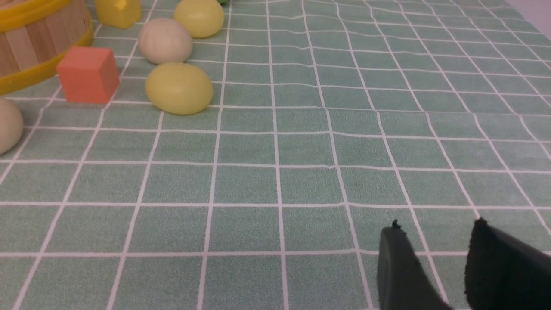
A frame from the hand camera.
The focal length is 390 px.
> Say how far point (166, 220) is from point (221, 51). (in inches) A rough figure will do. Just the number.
9
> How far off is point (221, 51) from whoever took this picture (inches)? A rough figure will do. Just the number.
17
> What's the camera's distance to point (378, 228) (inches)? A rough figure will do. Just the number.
11
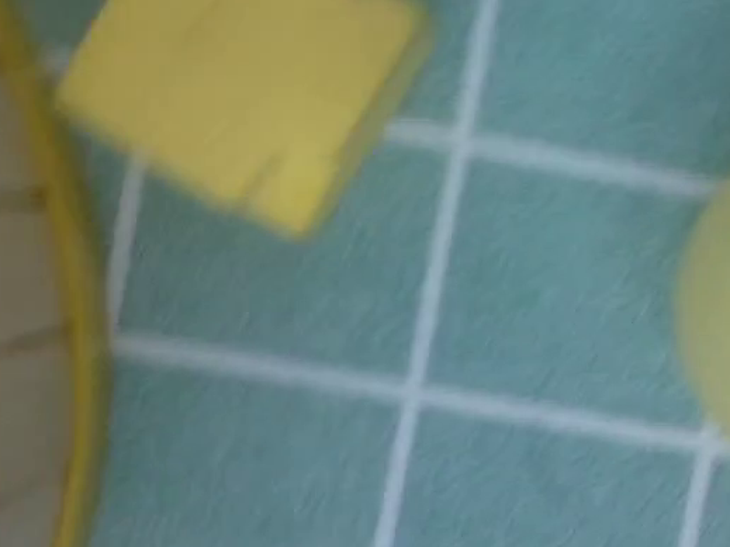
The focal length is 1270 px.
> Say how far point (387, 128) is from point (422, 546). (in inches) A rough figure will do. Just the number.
3
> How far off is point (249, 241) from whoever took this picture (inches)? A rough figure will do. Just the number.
8
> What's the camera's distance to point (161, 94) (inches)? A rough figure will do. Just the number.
7
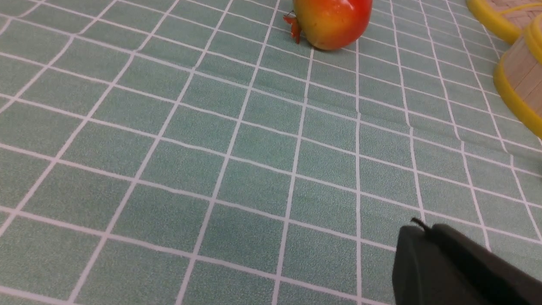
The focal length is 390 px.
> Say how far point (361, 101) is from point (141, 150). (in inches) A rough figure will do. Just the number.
8
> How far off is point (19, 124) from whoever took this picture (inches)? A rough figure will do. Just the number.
9
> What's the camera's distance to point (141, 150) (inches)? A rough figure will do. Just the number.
10
